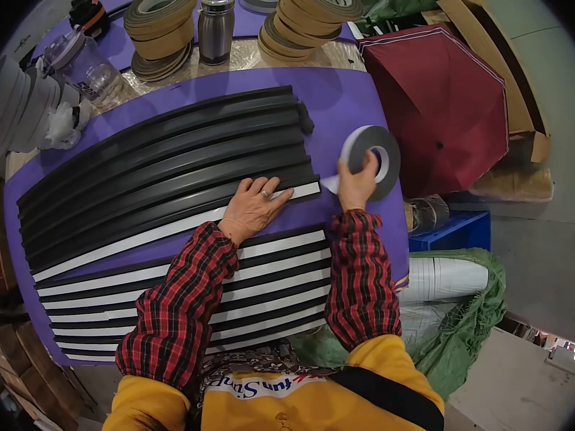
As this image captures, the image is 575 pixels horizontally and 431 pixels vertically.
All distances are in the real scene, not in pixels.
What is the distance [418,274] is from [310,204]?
53.8cm

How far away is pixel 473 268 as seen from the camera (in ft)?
1.855

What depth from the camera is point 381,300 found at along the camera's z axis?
30.5cm

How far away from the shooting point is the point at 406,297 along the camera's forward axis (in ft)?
2.288

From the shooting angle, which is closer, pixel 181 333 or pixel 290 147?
pixel 181 333

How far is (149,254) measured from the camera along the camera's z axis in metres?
0.361

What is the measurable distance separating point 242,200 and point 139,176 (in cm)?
21.7

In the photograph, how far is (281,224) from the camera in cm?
43.7

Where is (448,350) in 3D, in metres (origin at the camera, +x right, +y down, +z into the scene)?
(0.571, 0.465, 0.511)

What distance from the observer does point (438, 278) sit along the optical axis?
0.633 meters

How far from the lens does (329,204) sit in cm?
45.5

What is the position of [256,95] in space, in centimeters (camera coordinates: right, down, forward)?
(-6.2, -24.0, 39.0)

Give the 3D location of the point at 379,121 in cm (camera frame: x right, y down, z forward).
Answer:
(23.1, -24.1, 49.2)

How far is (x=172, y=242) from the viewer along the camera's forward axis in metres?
0.377

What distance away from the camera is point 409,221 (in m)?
0.986

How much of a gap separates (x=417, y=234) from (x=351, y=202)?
0.831 meters

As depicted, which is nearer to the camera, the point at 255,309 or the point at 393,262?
the point at 255,309

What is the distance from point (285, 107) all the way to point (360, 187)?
0.704 ft

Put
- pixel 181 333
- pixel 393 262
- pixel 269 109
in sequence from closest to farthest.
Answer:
pixel 181 333, pixel 269 109, pixel 393 262

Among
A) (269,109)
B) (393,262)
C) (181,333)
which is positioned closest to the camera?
(181,333)

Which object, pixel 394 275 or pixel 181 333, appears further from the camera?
pixel 394 275

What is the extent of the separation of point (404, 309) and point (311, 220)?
779mm

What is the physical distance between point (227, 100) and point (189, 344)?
410 millimetres
